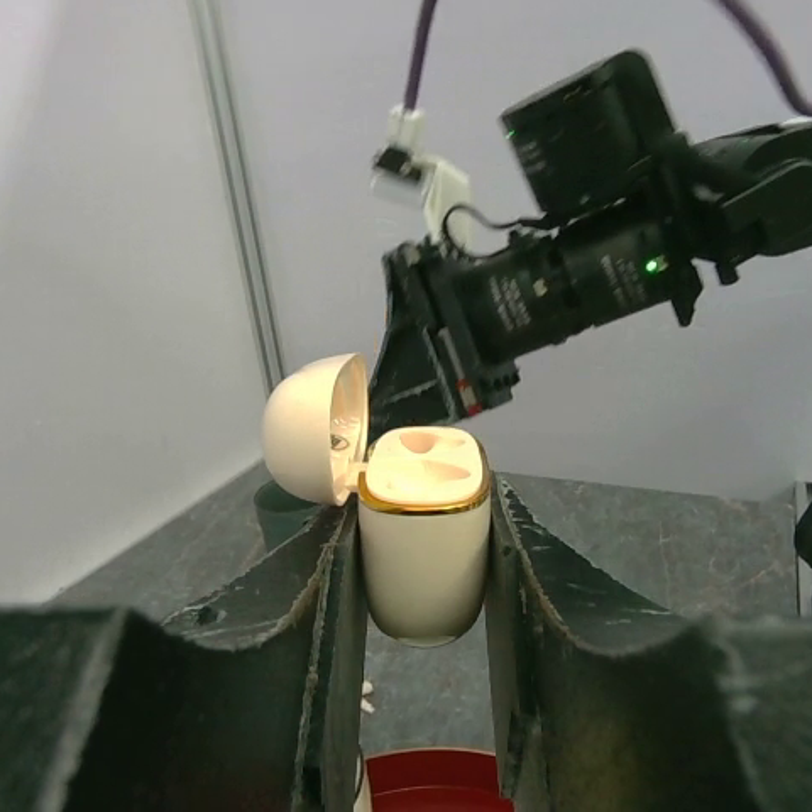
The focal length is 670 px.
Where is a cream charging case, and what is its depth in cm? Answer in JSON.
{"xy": [422, 482], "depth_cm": 11.2}
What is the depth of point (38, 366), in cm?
70.3
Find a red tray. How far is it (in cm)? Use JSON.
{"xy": [437, 779], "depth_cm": 43.3}
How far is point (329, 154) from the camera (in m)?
0.864
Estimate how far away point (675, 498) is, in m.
0.761
